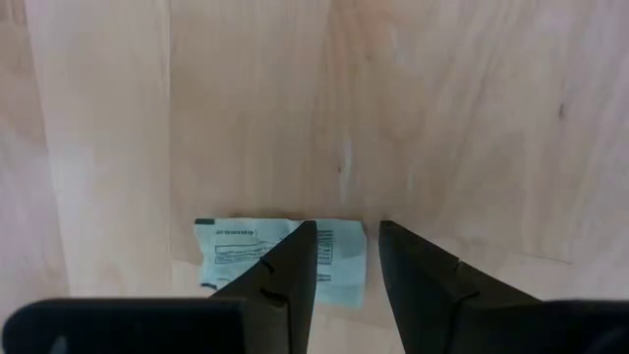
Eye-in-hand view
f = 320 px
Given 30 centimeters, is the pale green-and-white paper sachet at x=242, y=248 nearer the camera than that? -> yep
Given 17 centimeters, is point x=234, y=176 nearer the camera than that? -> yep
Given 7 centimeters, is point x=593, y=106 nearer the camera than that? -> nope
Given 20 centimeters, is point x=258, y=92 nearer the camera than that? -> yep
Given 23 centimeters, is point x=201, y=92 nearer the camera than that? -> yep
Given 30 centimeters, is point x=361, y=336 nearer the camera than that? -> yep
